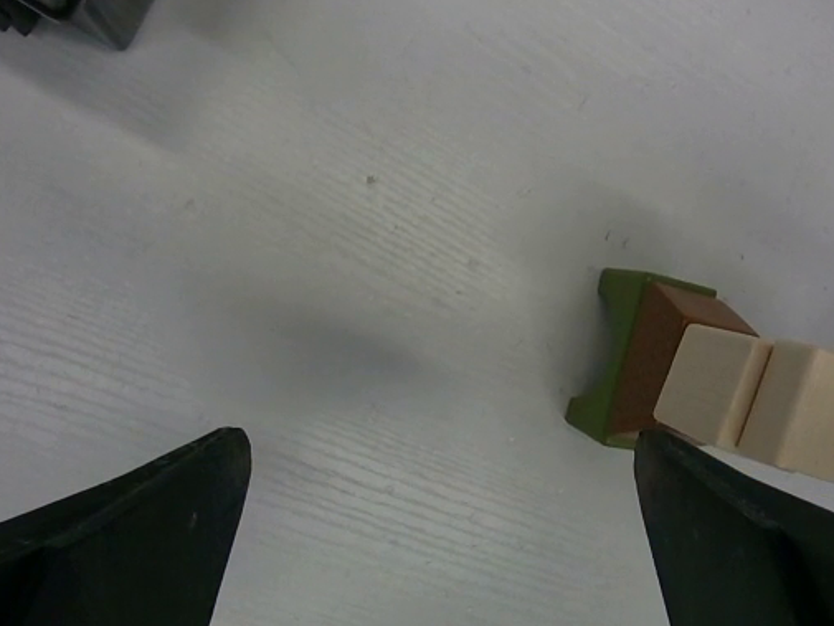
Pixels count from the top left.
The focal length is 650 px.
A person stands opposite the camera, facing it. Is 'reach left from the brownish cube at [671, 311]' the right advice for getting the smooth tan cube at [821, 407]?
yes
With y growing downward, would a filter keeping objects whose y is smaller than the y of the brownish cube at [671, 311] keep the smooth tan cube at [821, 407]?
no
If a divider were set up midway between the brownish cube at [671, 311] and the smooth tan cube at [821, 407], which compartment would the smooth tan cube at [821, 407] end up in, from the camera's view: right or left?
right
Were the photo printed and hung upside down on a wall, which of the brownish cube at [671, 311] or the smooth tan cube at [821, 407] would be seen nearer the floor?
the brownish cube
